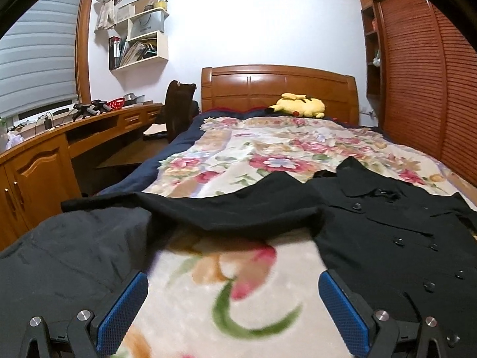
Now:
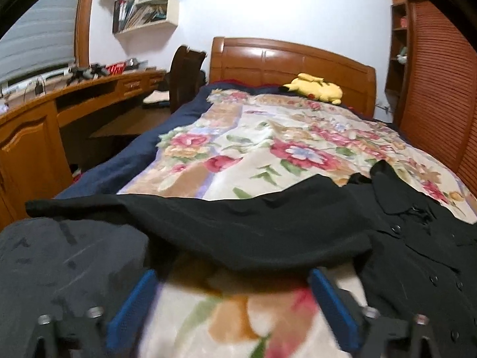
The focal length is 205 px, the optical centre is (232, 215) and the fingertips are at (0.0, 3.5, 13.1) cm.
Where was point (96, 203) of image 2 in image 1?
[117, 195]
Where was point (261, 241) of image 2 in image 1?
[232, 217]
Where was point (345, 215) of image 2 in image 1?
[295, 195]
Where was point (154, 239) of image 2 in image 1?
[156, 217]
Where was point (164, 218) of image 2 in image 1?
[165, 204]
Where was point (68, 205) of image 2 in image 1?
[95, 199]
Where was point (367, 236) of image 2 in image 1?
[316, 208]
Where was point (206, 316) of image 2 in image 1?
[190, 267]
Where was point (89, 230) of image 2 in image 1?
[111, 212]
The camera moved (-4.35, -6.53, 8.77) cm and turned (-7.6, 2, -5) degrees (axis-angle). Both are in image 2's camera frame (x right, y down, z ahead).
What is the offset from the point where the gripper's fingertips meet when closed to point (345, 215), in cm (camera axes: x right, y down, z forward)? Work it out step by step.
In image 1: (295, 195)
Lens distortion: too large to triangulate
Depth ≈ 22.0 cm
Right of the camera ≈ 13.7 cm
Down from the camera ≈ -0.1 cm
From the fingertips = (right, down, depth) − fingertips = (13.7, -0.1, 22.0) − (0.0, 3.5, 13.1) = (13.7, -3.6, 8.9) cm
Between the fingers? no
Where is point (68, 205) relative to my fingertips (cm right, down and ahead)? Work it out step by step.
In image 1: (95, 199)
Lens distortion: too large to triangulate
Depth ≈ 15.6 cm
Right of the camera ≈ -16.3 cm
Down from the camera ≈ -1.1 cm
From the fingertips = (right, down, depth) − fingertips = (-16.3, -1.1, 15.6) − (0.0, 3.5, 13.1) = (-16.3, -4.6, 2.5) cm
Between the fingers? no
